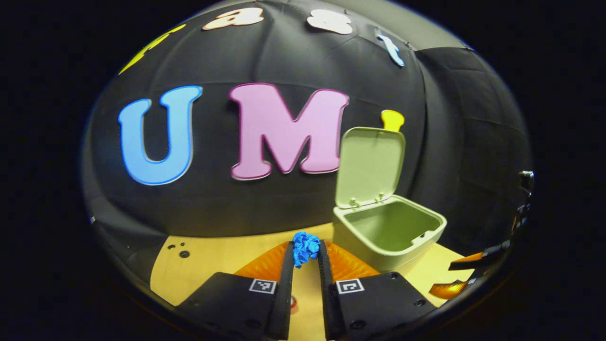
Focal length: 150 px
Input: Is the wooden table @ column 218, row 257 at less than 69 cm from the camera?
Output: Yes
